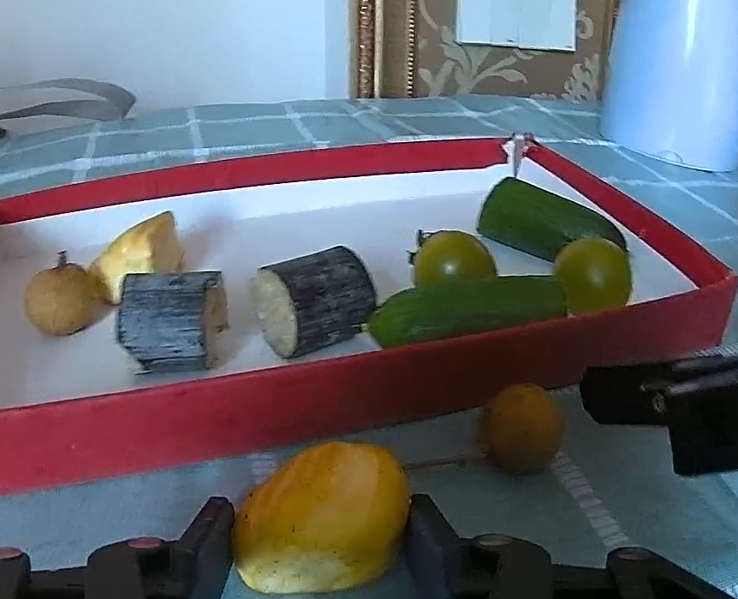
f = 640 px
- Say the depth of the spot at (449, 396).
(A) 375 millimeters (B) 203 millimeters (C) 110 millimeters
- B
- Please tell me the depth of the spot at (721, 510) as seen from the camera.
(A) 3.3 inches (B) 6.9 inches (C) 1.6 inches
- B
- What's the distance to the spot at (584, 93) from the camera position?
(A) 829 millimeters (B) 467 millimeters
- A
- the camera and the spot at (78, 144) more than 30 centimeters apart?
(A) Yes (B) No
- A
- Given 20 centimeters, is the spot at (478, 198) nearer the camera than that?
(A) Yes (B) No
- B
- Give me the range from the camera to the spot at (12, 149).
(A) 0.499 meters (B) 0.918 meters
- A
